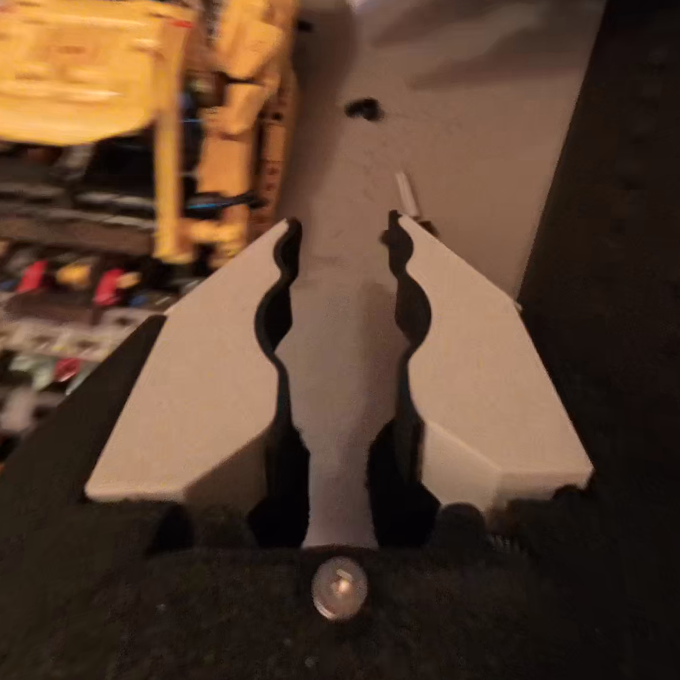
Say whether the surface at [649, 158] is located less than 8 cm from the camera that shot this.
no
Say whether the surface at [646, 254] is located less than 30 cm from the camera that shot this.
yes
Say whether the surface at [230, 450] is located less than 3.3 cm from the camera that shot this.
no
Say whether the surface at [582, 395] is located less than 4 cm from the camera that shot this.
no
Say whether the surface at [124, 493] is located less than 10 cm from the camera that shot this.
yes
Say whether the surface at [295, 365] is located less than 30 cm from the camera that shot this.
yes
